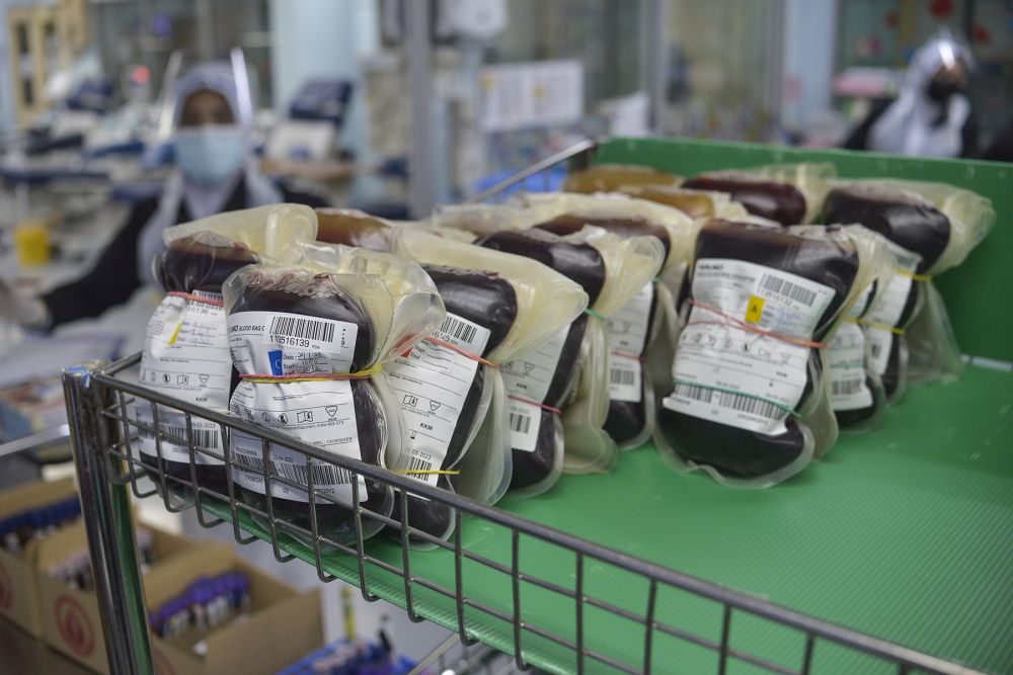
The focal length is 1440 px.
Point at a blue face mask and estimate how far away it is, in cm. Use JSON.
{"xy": [210, 153], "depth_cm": 286.1}
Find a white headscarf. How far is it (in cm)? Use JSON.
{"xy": [196, 191], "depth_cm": 291.7}
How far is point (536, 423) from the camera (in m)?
1.504
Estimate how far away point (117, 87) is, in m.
4.185
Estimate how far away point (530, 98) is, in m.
3.853
